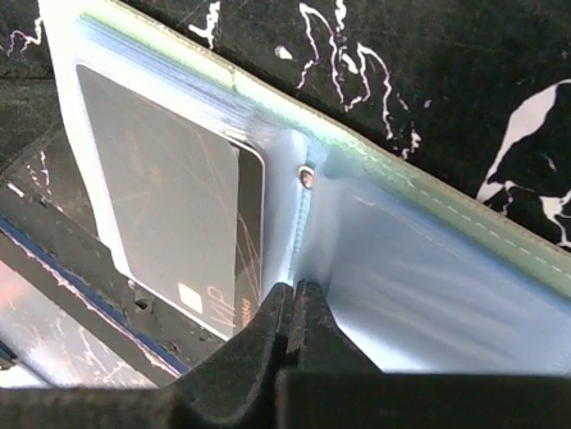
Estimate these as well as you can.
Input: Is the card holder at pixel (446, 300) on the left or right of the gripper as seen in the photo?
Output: right
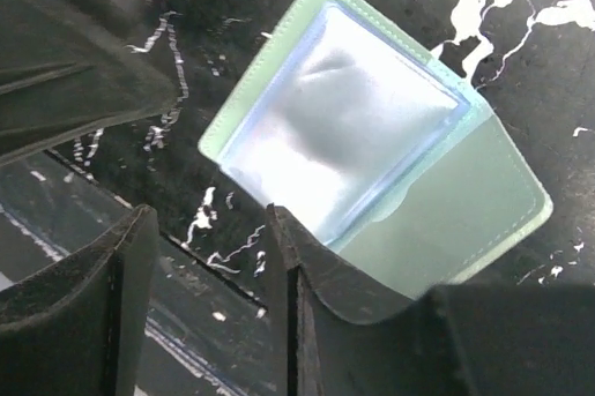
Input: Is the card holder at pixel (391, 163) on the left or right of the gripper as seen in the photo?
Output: right
